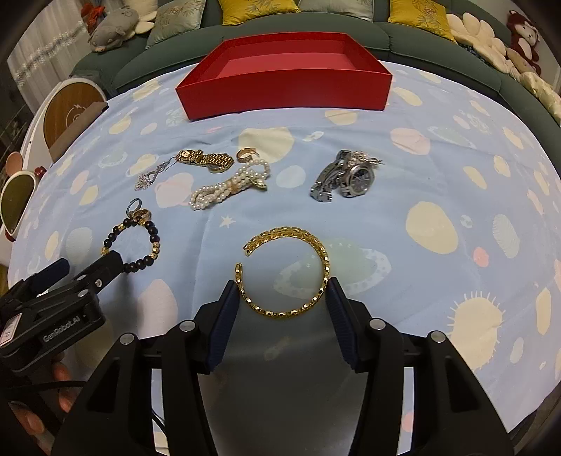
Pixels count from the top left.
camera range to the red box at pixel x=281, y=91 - 194 millimeters.
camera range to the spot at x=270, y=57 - 316 millimeters.
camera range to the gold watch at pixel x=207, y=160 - 187 millimeters.
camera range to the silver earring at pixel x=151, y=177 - 191 millimeters.
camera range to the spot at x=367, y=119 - 197 millimeters.
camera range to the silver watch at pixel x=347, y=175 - 149 millimeters.
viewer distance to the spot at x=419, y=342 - 64 millimeters.
